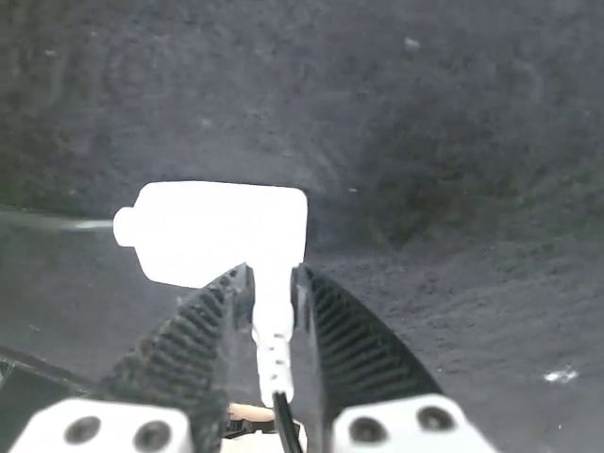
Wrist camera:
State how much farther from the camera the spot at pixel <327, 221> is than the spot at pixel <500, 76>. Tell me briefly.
Roughly 0.038 m.
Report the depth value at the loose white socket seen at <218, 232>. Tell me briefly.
Maybe 0.133 m.
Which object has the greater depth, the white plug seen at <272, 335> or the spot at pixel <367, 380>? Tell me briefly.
It would be the white plug seen at <272, 335>.
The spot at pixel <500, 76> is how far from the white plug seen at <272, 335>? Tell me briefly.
Best guess: 0.084 m.
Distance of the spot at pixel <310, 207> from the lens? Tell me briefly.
Close to 0.128 m.
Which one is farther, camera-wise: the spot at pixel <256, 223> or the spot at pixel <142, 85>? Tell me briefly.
That would be the spot at pixel <256, 223>.
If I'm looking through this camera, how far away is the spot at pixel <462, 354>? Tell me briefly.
Close to 0.174 m.
